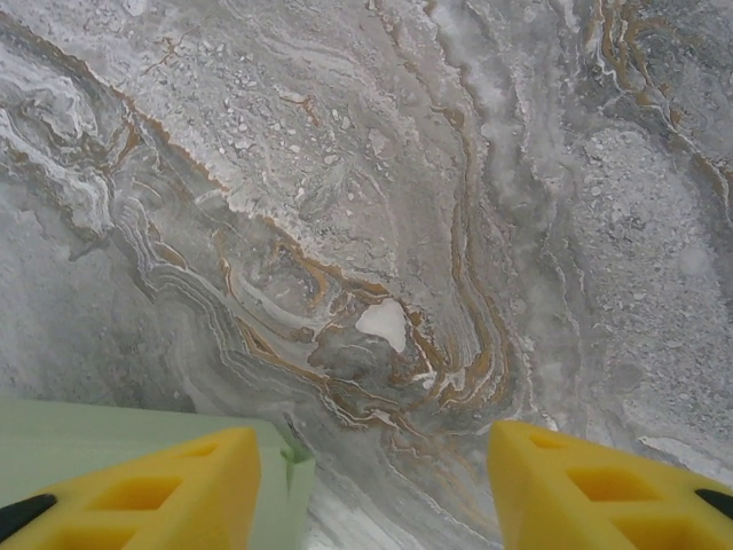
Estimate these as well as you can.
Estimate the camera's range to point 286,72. 7.6 inches
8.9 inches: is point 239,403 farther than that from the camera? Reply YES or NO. NO
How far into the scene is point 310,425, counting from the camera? 7.0 inches
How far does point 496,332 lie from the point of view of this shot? 7.1 inches
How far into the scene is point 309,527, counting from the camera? 6.9 inches
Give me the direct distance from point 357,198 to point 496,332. 3.1 inches
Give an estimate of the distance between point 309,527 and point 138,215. 5.7 inches
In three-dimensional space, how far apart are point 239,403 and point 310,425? 1.2 inches
